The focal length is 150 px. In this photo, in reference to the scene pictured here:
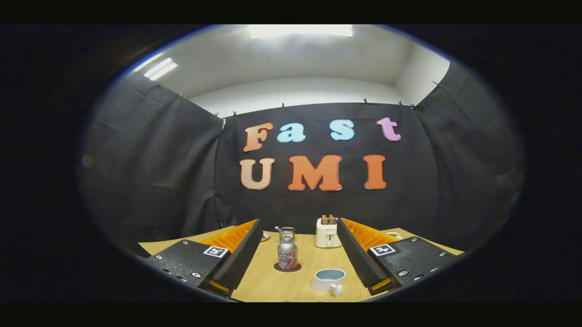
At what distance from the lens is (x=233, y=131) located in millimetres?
1301

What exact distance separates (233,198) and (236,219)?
21.0 cm

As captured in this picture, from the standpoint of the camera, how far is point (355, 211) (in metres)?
0.892

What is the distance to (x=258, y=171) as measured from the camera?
1147mm

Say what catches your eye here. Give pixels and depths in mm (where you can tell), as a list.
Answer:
- dark coaster (287,270): 455 mm
- toaster (328,232): 622 mm
- cup (329,279)
- bench (273,286)

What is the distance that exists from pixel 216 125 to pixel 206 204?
91.1 cm

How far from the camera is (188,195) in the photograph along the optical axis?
3.365 feet

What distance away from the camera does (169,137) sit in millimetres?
876

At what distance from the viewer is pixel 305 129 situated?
1108mm

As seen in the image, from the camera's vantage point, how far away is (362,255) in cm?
7.2

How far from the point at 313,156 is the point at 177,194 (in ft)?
3.782

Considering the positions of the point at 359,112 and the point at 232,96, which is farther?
the point at 232,96

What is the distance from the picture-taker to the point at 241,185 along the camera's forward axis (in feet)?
3.866

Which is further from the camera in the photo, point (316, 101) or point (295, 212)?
point (316, 101)

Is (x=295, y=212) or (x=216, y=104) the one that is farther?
(x=216, y=104)

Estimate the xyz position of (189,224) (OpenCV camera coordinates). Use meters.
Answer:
(-0.908, 0.546, 0.969)

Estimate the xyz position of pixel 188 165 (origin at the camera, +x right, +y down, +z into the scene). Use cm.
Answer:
(-90.0, -4.0, 104.5)

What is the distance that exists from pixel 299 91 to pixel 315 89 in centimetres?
18.9
